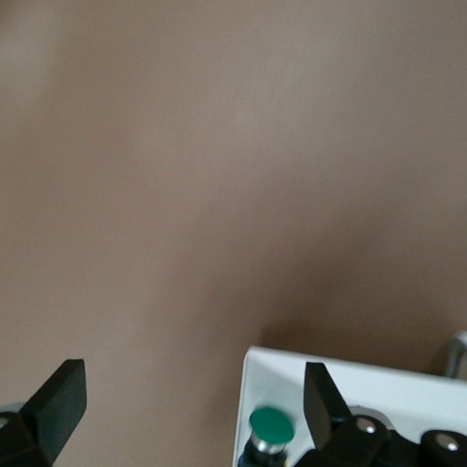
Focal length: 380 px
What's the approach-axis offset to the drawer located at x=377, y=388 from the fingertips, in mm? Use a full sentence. The approach depth from the fingertips to the drawer located at x=377, y=388 is about 118 millimetres.
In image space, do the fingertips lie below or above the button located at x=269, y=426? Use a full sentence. In the photo, the fingertips are above the button located at x=269, y=426.
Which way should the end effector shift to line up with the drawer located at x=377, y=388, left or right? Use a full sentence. To reach the drawer located at x=377, y=388, the hand has to go right.
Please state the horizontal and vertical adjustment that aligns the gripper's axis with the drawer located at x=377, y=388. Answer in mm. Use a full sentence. The sideways and vertical offset from the gripper's axis to the drawer located at x=377, y=388 is 131 millimetres to the right and 74 millimetres down.
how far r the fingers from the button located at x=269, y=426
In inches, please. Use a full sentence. Measured from the fingertips, the button located at x=269, y=426 is 7.5 inches away.
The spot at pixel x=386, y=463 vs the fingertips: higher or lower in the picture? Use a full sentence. The spot at pixel x=386, y=463 is lower in the picture.
